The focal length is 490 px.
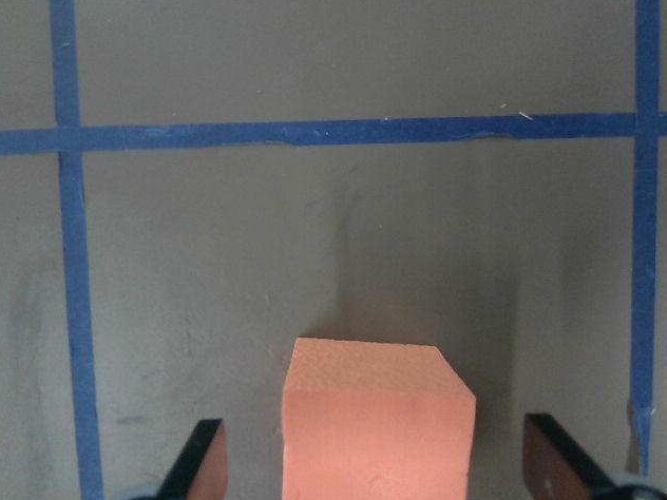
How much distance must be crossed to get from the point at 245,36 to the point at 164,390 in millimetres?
150

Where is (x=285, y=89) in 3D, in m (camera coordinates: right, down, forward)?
(-0.019, -0.064, 0.196)

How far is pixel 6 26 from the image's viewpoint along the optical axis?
0.637 feet

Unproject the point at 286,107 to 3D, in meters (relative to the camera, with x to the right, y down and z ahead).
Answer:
(-0.019, -0.057, 0.197)

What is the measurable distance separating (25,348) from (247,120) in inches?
5.27

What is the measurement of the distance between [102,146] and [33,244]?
0.165ft

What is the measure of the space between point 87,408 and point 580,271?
8.49 inches

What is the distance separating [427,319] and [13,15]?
20.7cm

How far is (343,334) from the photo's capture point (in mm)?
205

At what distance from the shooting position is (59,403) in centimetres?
20.8

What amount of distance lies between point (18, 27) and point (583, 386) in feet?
0.900

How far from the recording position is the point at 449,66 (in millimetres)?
195

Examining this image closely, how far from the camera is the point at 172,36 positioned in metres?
0.194

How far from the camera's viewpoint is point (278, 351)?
20.6cm

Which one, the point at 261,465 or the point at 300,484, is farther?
the point at 261,465

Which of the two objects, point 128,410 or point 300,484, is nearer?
point 300,484

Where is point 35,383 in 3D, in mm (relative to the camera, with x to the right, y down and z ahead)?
(-127, 57, 207)

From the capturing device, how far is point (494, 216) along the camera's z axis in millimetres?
200

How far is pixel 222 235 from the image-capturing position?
0.202 meters

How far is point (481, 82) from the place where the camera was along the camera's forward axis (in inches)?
7.69
